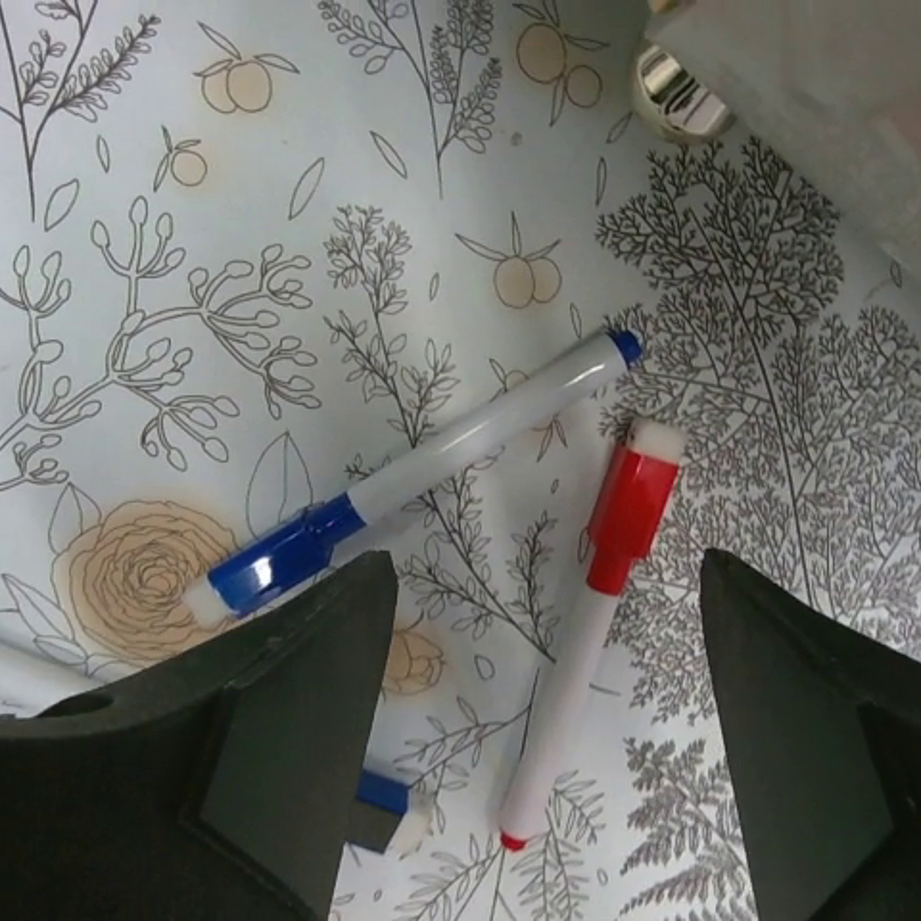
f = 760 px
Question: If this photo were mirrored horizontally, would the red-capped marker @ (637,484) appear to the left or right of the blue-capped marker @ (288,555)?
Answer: Left

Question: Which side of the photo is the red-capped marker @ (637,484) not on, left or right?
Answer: Left

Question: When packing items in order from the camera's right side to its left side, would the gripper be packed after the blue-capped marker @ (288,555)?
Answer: No

